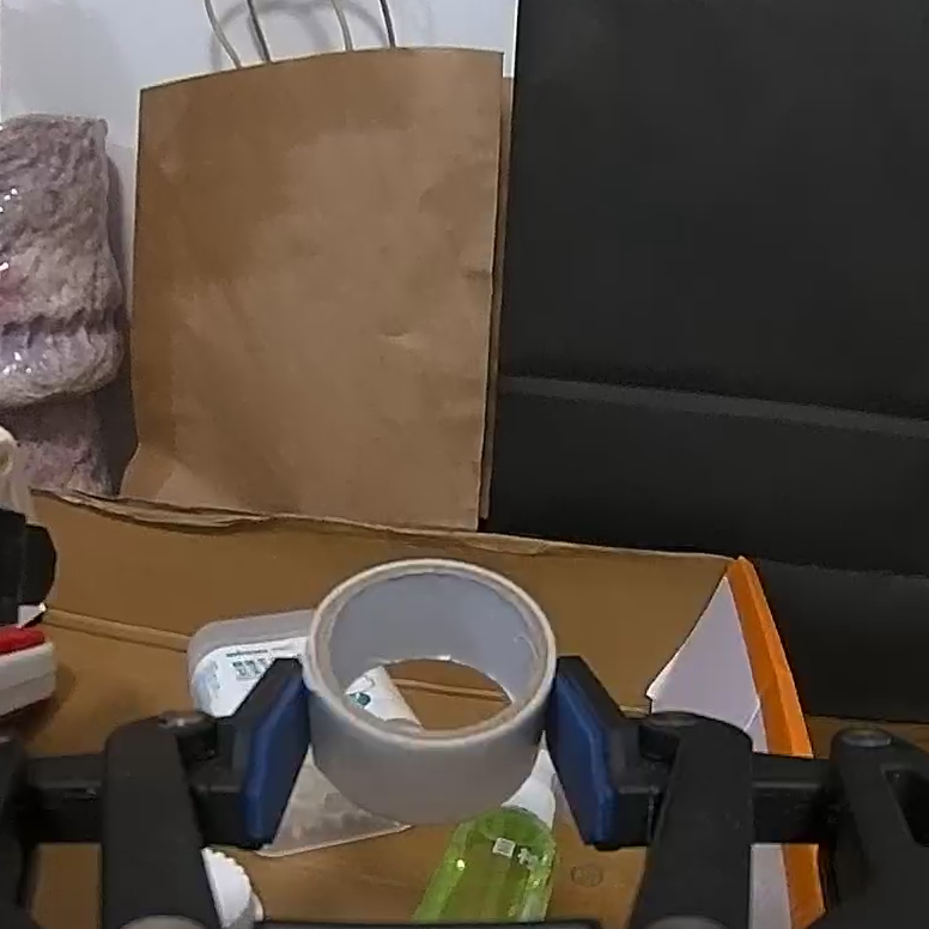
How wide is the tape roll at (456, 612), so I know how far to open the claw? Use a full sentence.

The tape roll at (456, 612) has a width of 37 millimeters.

